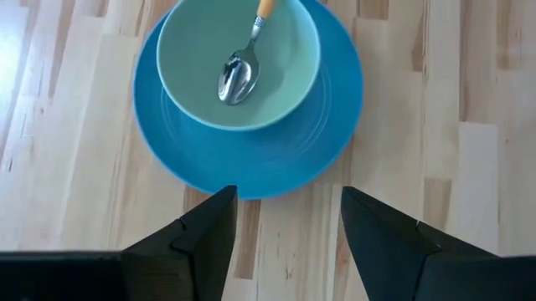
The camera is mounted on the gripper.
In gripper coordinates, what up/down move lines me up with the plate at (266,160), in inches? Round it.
2 down

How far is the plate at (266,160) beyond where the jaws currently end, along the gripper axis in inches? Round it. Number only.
7

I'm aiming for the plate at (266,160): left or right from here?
left

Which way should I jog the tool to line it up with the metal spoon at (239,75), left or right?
left

